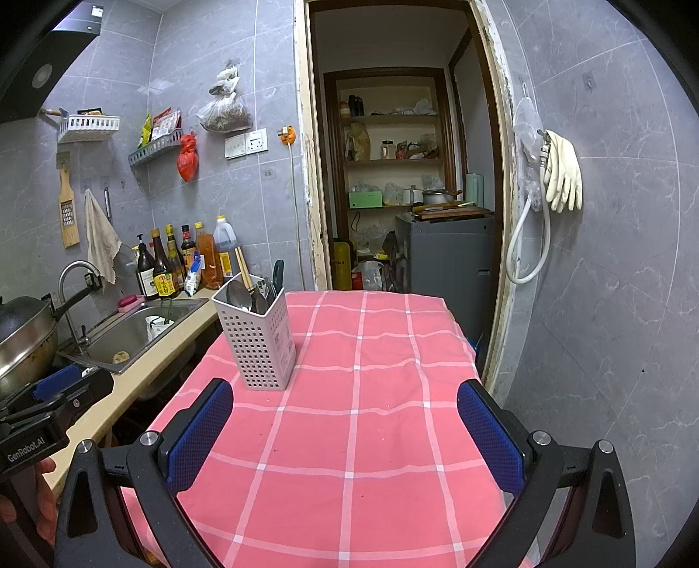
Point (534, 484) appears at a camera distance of 4.6 centimetres.
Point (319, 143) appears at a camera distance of 80.4 centimetres.
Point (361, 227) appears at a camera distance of 207.2 centimetres.
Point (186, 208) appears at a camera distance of 89.2 centimetres.
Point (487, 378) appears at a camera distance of 106.1 centimetres.
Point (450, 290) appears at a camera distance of 127.4 centimetres.
